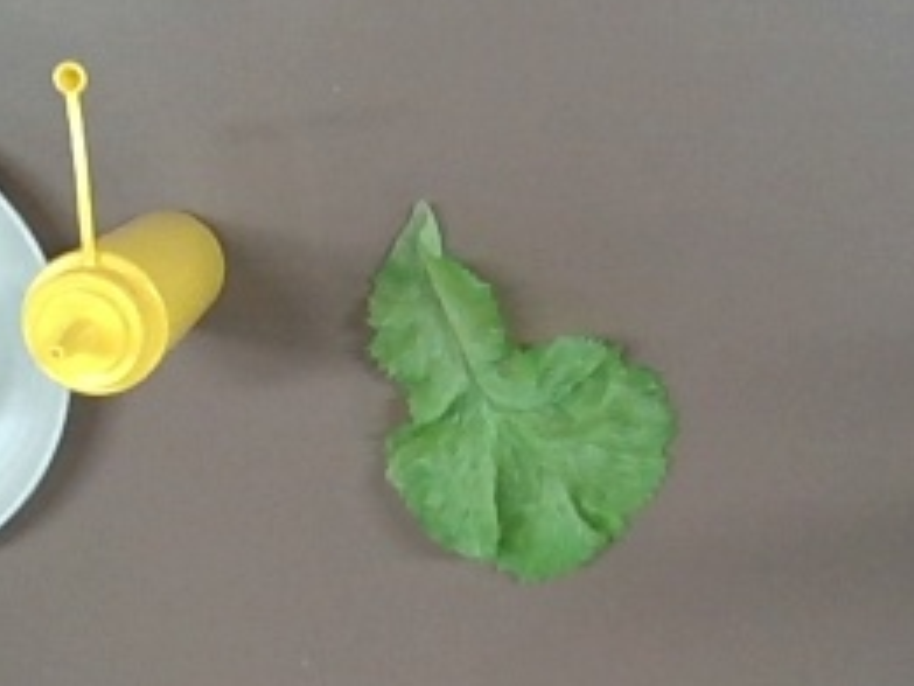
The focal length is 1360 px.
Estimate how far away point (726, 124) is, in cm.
55.8
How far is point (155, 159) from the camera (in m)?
0.558
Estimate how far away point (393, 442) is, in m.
0.585
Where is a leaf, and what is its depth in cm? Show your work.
Location: (530, 453)
Edges: (372, 330), (632, 521)
Size in pixels = sqrt((632 - 372)**2 + (521 - 330)**2) = 323 px
True size ~ 14.1 cm
Depth = focal length * true size / size in pixels = 1360 * 14.1 / 323 = 59.4 cm
